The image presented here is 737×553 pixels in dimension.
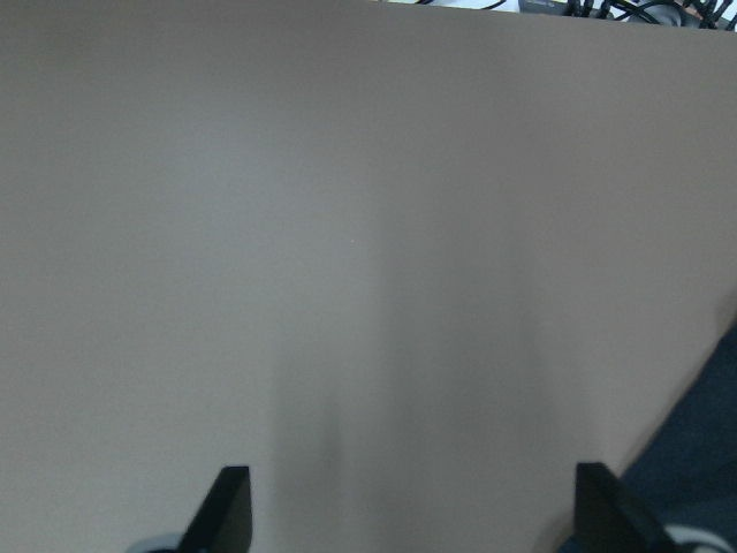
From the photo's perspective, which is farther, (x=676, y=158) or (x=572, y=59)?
(x=572, y=59)

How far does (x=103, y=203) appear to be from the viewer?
1.020 feet

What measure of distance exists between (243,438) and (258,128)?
7.61 inches

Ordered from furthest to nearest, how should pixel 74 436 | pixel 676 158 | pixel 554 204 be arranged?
pixel 676 158 → pixel 554 204 → pixel 74 436

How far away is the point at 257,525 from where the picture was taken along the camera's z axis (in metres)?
0.253

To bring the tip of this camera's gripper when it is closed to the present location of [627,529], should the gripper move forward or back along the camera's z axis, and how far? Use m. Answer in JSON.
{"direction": "back", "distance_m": 0.045}

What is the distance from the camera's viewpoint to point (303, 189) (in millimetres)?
329

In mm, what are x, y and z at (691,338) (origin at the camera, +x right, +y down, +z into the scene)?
(190, 37, 318)

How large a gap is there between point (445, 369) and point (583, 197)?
0.502ft

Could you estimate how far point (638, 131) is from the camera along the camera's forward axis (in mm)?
378

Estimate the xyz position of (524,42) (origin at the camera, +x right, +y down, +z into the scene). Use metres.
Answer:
(0.114, -0.176, 0.401)

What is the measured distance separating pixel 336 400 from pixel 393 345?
0.043 metres

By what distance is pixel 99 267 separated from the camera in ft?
0.967

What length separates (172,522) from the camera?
0.818ft

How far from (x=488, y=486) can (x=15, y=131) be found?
1.126 ft

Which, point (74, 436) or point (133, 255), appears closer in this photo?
point (74, 436)

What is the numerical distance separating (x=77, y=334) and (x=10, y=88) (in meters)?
0.177

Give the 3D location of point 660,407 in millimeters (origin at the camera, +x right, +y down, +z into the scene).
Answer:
(161, 74, 299)

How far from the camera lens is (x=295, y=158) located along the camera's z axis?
1.109 ft

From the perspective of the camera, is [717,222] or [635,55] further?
[635,55]

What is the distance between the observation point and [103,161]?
32.2 centimetres

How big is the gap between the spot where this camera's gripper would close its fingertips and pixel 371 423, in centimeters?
11.9

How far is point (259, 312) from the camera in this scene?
29.4 centimetres

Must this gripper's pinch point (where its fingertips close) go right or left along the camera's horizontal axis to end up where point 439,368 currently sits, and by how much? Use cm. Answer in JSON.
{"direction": "right", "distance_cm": 2.4}

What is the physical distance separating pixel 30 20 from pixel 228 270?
0.235 metres

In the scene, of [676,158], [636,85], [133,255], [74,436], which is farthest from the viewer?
[636,85]

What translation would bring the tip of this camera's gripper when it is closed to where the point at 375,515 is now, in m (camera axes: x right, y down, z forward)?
(-0.011, 0.059, 0.100)
